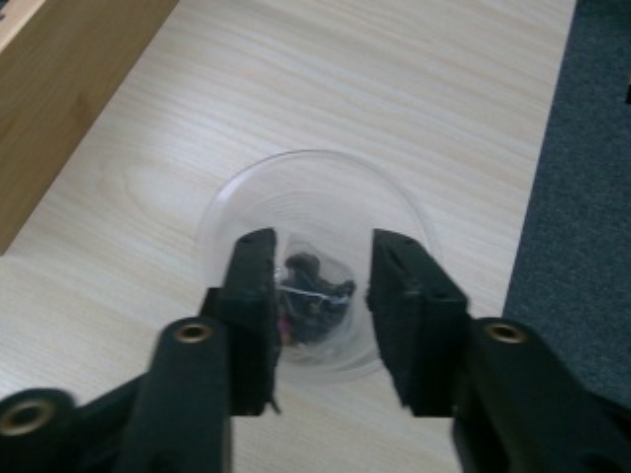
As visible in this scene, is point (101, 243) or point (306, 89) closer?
point (101, 243)

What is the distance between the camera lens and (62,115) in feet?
0.666

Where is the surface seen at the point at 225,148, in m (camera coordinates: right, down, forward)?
(-0.051, -0.049, 0.238)

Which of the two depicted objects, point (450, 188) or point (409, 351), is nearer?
point (409, 351)

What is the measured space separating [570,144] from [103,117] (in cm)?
110.9

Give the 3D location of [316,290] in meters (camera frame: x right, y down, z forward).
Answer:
(0.000, 0.026, 0.206)

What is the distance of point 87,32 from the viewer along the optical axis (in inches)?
7.83

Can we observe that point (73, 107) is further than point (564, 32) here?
No

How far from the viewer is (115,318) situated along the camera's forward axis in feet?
0.650

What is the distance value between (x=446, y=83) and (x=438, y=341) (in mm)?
239

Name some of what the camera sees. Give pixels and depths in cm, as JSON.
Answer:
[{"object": "dark tea bag", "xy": [316, 296], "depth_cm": 20.5}, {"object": "table", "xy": [342, 89], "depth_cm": 26.4}]

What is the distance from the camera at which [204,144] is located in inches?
9.33

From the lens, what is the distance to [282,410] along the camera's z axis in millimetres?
195

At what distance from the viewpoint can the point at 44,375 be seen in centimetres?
18.5

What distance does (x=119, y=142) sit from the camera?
0.230 meters

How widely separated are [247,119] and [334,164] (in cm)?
5.7

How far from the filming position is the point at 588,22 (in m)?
1.215

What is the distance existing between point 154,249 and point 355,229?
105mm
